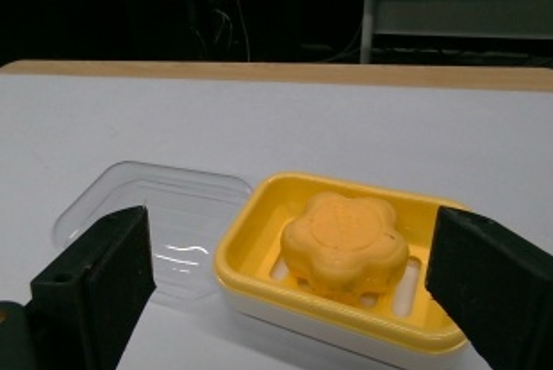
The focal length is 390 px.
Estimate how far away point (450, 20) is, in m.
1.255
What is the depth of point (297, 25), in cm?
143.6
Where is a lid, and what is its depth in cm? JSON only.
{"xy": [191, 201], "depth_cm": 29.9}
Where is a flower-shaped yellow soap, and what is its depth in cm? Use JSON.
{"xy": [345, 249], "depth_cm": 18.6}
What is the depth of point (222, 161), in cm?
33.1
